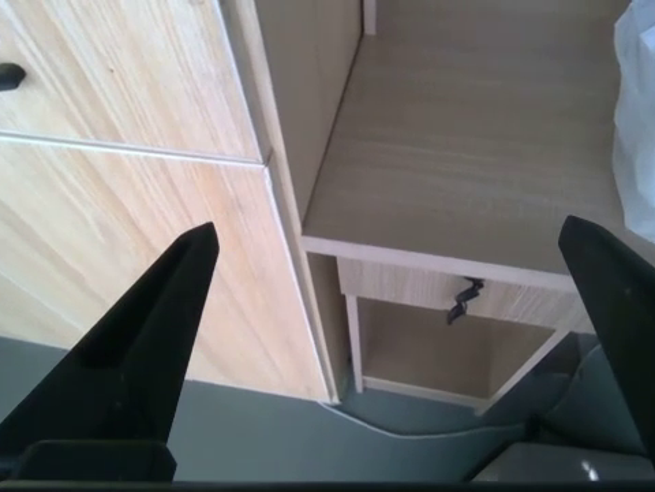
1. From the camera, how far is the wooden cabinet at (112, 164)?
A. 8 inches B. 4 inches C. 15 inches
C
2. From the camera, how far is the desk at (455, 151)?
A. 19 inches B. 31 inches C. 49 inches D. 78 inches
A
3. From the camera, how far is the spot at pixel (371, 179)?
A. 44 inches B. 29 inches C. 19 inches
C
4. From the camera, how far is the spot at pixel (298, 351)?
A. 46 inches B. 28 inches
B
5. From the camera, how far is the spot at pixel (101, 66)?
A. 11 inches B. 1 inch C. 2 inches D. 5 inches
A
